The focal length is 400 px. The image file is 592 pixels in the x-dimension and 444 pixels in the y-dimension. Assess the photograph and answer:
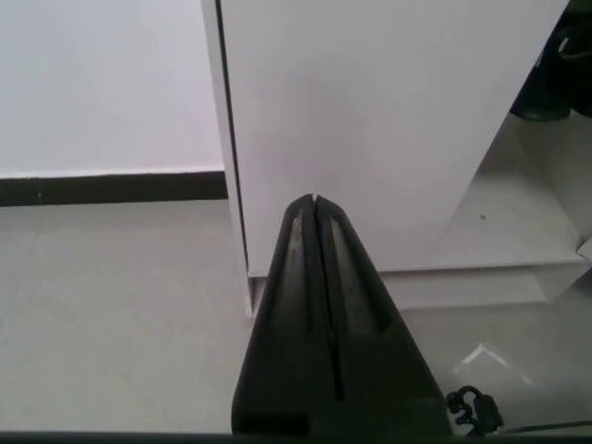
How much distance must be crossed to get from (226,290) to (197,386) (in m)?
0.13

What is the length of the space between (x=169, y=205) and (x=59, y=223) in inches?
6.43

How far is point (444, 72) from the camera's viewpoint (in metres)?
0.26

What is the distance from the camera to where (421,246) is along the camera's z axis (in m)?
0.41

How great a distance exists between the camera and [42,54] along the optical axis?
1.459 feet

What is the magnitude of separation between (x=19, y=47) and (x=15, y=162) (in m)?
0.18

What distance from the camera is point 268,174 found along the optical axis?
1.016ft

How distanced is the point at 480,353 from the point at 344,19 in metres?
0.45

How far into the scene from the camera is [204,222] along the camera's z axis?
59.7 centimetres

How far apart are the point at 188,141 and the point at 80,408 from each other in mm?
356

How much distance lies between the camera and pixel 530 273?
563 mm

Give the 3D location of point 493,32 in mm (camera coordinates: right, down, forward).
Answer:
(117, -112, 241)

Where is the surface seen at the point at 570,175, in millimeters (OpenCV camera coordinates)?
(317, -53, 472)

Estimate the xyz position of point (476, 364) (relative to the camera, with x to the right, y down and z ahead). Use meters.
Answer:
(0.225, 0.178, 0.505)

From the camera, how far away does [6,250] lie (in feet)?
1.83

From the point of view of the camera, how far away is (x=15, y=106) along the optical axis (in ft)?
1.60

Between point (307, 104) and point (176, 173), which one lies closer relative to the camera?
point (307, 104)

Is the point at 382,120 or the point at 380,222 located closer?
the point at 382,120

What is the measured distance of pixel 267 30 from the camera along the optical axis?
226mm

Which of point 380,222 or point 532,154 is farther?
point 532,154

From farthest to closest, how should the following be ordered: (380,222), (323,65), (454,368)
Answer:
1. (454,368)
2. (380,222)
3. (323,65)

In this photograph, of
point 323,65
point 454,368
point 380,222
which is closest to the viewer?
point 323,65

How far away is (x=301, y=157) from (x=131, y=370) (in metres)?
0.35
